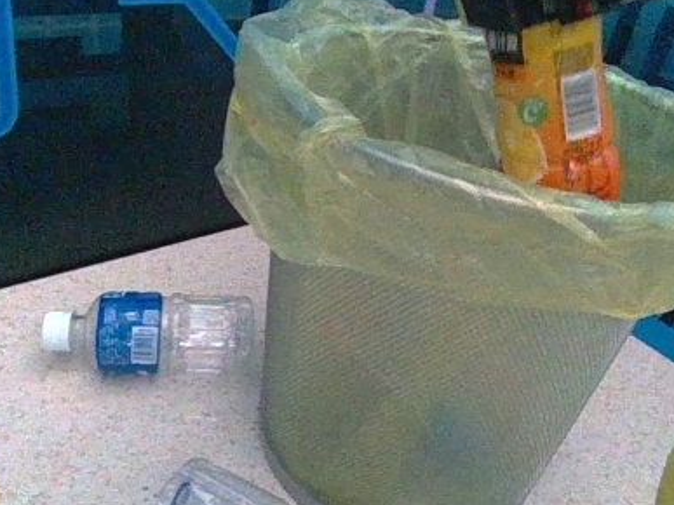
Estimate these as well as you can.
Query: Sideways bump of the orange bottle @ (x=551, y=82) with the gripper: leading edge is right or left, camera view?
Result: Right
Query: Would the claim 'the orange bottle @ (x=551, y=82) sits to the left of the blue label @ (x=129, y=316) from the camera's view' be accurate?
Result: No
Query: Which sideways error, right or left from the camera's view, does the gripper have when the blue label @ (x=129, y=316) is the reference?
Result: Right
Query: If a second camera were placed far out along the first camera's view direction, facing back at it, which object would it see as closer, the blue label @ (x=129, y=316) or the orange bottle @ (x=551, y=82)?
Result: The blue label
Query: Assuming they are the same real size, which would fill less of this camera's frame, the orange bottle @ (x=551, y=82) or the blue label @ (x=129, y=316)?
Result: The blue label
